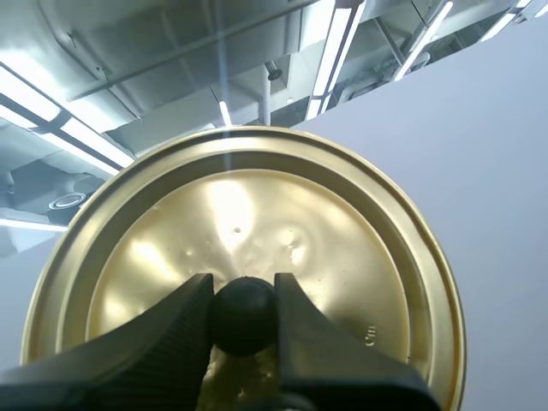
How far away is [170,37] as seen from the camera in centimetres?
177.9

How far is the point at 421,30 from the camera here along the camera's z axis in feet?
8.654

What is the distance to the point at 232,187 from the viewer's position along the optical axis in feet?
0.500

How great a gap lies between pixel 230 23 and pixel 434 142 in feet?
5.997

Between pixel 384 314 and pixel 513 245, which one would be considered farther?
pixel 513 245

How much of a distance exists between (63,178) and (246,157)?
2.452 metres

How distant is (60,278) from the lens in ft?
0.433

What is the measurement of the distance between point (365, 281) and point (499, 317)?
0.216 metres

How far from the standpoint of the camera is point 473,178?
12.66 inches

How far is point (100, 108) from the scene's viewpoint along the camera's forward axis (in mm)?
2022

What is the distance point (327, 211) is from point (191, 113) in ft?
7.997

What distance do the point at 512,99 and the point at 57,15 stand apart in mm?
1803

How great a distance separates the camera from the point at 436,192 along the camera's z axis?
0.320 m

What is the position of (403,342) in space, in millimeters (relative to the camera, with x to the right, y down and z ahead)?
(50, 56, 134)

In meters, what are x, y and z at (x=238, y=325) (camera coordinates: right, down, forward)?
(-0.014, 0.042, 0.114)

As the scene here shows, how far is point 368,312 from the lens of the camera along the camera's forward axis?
0.137m

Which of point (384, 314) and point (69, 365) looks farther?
point (384, 314)

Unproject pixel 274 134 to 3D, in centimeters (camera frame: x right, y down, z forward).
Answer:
(-0.3, -3.2, 15.3)

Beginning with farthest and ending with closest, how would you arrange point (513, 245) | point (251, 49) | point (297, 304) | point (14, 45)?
point (251, 49), point (14, 45), point (513, 245), point (297, 304)

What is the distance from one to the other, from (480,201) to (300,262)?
0.828ft

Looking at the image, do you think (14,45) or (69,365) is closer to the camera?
(69,365)

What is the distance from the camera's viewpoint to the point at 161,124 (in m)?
2.412

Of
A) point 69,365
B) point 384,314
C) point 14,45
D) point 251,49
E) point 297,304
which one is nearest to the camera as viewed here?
point 69,365
